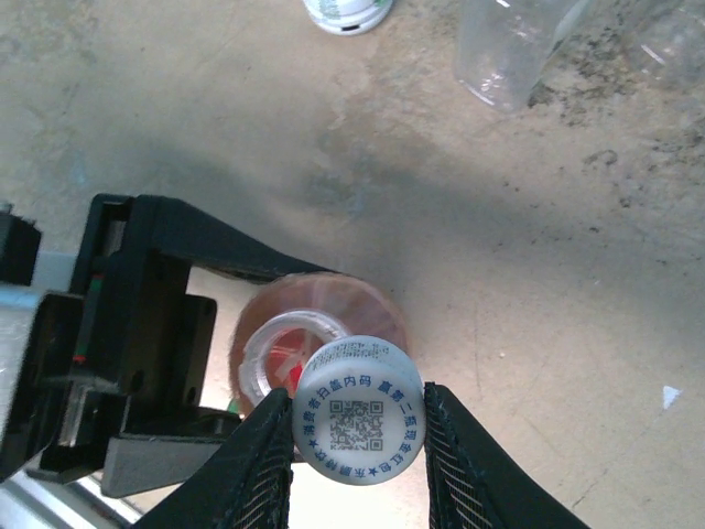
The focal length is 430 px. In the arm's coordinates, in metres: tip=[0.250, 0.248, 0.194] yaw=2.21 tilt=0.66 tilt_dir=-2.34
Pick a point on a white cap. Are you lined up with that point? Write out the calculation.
White cap: at (358, 399)
Where the gripper would land if lowered straight down: (359, 409)
Error right in the picture ≈ 0.001 m
Error up in the picture ≈ 0.003 m
Picture right, in the arm's axes = (cos(yaw), sin(yaw)) = (cos(2.21), sin(2.21)) = (-0.597, 0.803)
Picture up, in the arm's axes = (-sin(yaw), cos(yaw)) = (-0.803, -0.597)
Move = error right · picture right + error up · picture up = 0.001 · (-0.597, 0.803) + 0.003 · (-0.803, -0.597) = (-0.003, -0.001) m
New position = tip + move = (0.250, 0.248) + (-0.003, -0.001) = (0.247, 0.247) m
Length of the move = √((-0.003)² + (-0.001)²) = 0.003 m
Lined up (within 0.02 m)? 0.003 < 0.02, so yes
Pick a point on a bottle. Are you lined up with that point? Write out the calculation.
Bottle: at (508, 38)
Where the gripper would land if lowered straight down: (359, 409)
Error right in the picture ≈ 0.067 m
Error up in the picture ≈ 0.173 m
Picture right, in the arm's axes = (cos(yaw), sin(yaw)) = (cos(2.21), sin(2.21)) = (-0.597, 0.803)
Picture up, in the arm's axes = (-sin(yaw), cos(yaw)) = (-0.803, -0.597)
Move = error right · picture right + error up · picture up = 0.067 · (-0.597, 0.803) + 0.173 · (-0.803, -0.597) = (-0.179, -0.049) m
New position = tip + move = (0.250, 0.248) + (-0.179, -0.049) = (0.071, 0.199) m
Length of the move = √((-0.179)² + (-0.049)²) = 0.186 m
Lined up (within 0.02 m)? 0.186 ≥ 0.02, so no
